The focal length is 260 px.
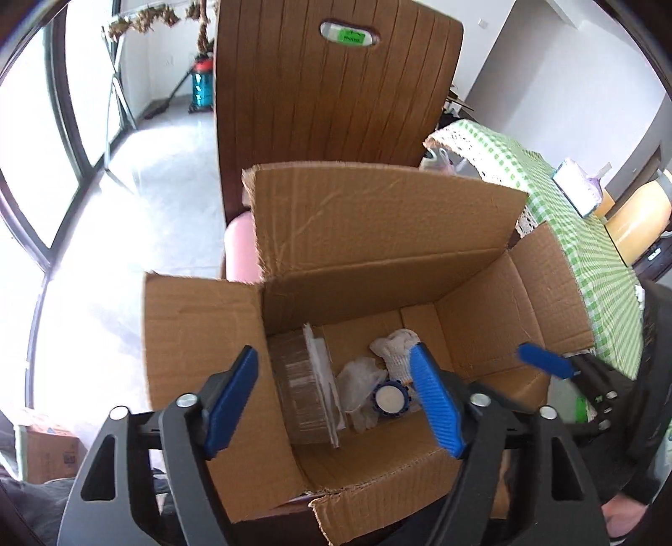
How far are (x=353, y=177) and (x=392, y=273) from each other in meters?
0.106

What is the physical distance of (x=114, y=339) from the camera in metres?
0.661

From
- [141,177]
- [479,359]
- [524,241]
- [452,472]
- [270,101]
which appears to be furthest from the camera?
[141,177]

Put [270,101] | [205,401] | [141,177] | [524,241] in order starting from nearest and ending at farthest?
[205,401], [524,241], [270,101], [141,177]

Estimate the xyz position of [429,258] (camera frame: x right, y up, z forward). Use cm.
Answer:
(9.1, 2.3, 23.2)

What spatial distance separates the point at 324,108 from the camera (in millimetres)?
332

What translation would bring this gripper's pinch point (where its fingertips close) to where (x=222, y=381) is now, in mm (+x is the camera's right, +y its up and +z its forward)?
(-38, 0, -51)

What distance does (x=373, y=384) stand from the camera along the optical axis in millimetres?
321

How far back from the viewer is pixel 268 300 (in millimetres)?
212

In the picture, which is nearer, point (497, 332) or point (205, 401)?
point (205, 401)

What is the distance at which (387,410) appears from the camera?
11.89 inches

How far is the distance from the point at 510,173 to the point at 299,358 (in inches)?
13.15

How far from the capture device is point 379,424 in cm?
30.0

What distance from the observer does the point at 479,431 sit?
0.053 meters

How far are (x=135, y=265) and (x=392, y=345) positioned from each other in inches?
39.88

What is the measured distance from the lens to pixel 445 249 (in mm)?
233

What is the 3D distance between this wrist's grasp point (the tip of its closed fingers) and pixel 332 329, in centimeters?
23.0

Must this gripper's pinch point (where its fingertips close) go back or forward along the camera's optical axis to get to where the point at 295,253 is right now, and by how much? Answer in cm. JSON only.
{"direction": "forward", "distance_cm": 5.0}

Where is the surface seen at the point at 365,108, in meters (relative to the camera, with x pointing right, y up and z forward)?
(0.052, 0.277, 0.345)

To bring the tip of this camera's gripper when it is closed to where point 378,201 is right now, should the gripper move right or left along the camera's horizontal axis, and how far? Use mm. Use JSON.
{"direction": "right", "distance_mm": 33}

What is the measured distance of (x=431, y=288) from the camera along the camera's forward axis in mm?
334

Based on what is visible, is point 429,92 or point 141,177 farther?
point 141,177

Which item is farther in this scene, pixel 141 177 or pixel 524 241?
pixel 141 177

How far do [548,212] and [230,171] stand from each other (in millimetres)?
445

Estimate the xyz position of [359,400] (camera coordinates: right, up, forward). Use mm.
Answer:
(35, -152, 309)

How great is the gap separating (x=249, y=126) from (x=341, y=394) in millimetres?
397

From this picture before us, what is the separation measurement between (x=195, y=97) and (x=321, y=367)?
7.227 ft
